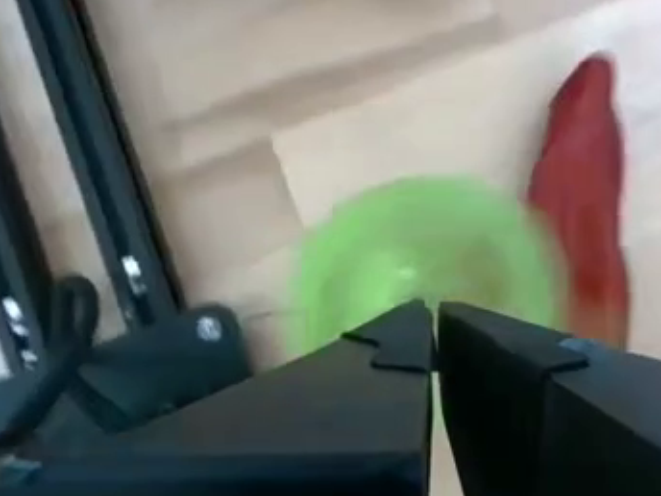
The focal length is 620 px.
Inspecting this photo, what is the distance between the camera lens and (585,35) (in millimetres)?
242

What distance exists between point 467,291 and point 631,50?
0.12m

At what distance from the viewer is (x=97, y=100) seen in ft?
0.83

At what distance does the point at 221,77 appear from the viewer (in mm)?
264

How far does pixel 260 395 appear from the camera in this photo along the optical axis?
5.9 centimetres

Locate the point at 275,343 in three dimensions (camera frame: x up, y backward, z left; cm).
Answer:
(-3.9, -26.3, 2.2)

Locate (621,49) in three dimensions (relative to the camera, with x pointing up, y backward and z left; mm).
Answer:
(80, -240, -117)

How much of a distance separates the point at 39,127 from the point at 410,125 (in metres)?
0.15

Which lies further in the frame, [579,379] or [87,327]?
[87,327]

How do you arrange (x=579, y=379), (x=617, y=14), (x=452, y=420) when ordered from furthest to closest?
1. (x=617, y=14)
2. (x=452, y=420)
3. (x=579, y=379)

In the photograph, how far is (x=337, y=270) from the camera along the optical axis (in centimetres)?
25.4

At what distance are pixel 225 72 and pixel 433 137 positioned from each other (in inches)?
3.61

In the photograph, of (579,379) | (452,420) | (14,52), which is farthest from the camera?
(14,52)

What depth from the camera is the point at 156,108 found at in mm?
268

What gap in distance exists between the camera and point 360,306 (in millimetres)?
252

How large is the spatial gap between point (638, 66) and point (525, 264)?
94mm

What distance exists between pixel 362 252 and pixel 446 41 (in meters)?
0.09

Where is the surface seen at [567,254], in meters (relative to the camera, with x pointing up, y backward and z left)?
(-0.002, -0.218, -0.085)

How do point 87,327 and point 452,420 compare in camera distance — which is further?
point 87,327

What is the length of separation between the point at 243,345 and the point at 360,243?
2.39 inches

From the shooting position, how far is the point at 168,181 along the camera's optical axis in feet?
0.88

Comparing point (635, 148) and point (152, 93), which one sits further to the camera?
point (152, 93)

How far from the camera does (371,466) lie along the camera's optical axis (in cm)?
3.7
